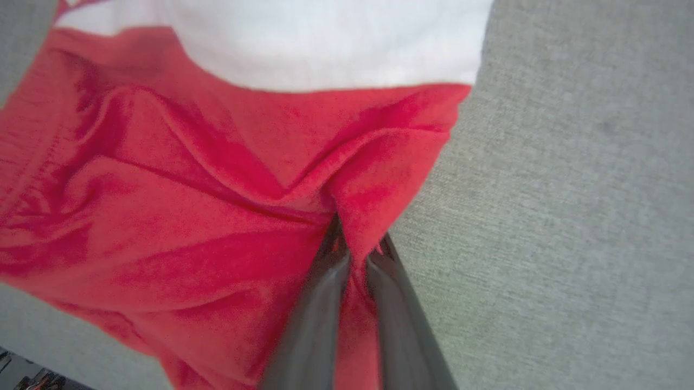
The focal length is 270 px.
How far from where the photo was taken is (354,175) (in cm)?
8.8

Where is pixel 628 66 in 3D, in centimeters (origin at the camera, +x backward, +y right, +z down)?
(-10.0, 11.1, -5.0)

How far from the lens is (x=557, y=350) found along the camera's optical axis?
4.11 inches

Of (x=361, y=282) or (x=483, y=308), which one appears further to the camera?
(x=483, y=308)

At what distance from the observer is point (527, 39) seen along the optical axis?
0.101 meters

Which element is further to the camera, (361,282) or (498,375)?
(498,375)

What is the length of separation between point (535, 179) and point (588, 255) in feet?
0.121

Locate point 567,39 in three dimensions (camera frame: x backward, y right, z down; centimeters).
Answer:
(-10.1, 8.6, -6.0)

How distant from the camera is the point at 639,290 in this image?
10.2cm

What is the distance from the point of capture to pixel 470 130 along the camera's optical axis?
10.2 cm

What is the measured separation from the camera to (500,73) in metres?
0.101

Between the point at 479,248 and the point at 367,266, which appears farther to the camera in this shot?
the point at 479,248

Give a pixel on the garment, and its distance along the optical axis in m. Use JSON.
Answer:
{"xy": [189, 216], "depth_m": 0.097}

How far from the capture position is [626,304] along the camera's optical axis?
10.3 centimetres

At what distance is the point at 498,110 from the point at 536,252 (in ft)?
0.185

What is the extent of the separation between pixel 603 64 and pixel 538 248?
0.077 m

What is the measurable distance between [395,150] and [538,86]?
6.4 cm

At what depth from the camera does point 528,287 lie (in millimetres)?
103
